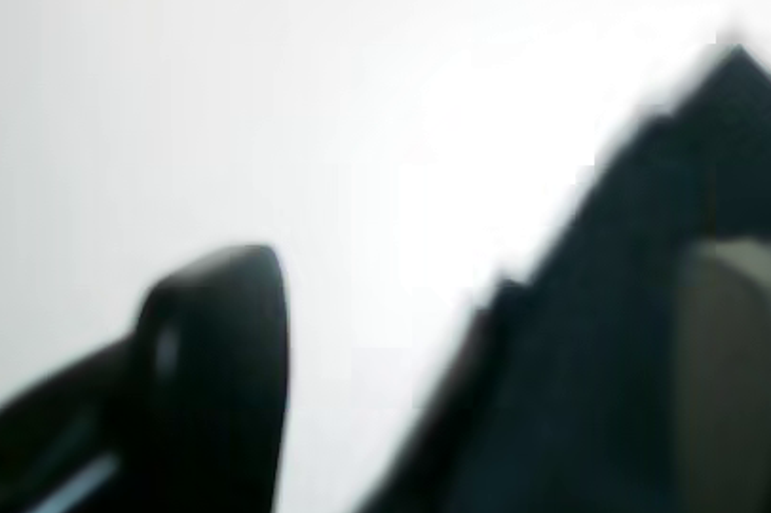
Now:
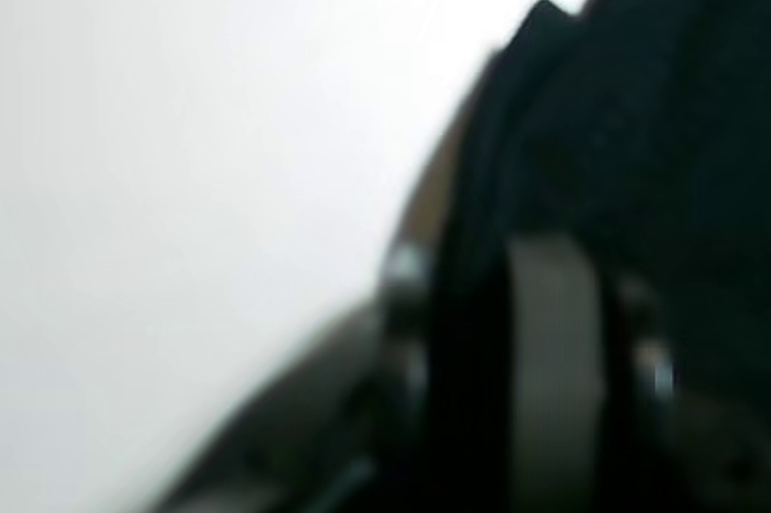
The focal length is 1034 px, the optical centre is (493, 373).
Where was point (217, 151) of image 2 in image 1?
[323, 409]
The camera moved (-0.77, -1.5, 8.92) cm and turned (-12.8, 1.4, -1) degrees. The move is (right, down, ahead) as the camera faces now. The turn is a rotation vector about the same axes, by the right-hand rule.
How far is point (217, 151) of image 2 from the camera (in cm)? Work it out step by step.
In image 1: (323, 409)
Lens distortion: small
With the camera's turn undone = (323, 409) rotated by (12.8, -1.4, 1) degrees = (295, 172)
Parallax in x = 295 − 217 = 78 px
Pixels from centre = 295 − 493 = -198 px
Depth = (focal length × move right − pixels from centre × move ahead) ÷ parallax = (1034 × (-0.77) − (-198) × 8.92) ÷ 78 = (-796.18 − (-1766.16)) ÷ 78 = 969.98 ÷ 78 = 12.4 cm
